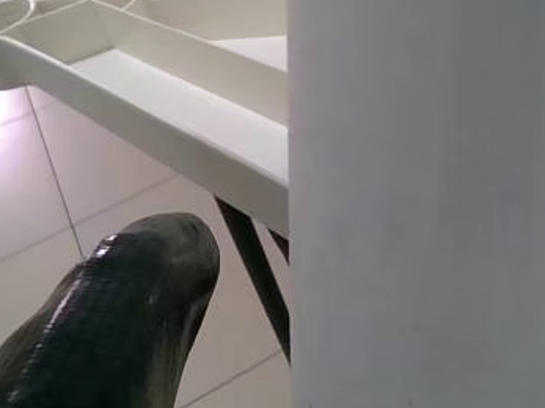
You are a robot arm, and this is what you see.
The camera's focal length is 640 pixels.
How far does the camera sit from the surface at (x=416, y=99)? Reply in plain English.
From where the picture was taken, the surface at (x=416, y=99) is about 5.0 centimeters away.
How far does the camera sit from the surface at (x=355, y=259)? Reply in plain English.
From where the picture was taken, the surface at (x=355, y=259) is about 5.7 centimeters away.
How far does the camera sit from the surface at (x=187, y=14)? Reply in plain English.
From where the picture was taken, the surface at (x=187, y=14) is about 34.2 centimeters away.
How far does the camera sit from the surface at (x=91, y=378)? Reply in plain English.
From where the picture was taken, the surface at (x=91, y=378) is about 6.2 centimeters away.
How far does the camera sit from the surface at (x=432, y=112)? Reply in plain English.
From where the picture was taken, the surface at (x=432, y=112) is about 5.0 centimeters away.
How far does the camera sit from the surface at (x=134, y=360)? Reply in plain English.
From where the picture was taken, the surface at (x=134, y=360) is about 6.6 centimeters away.
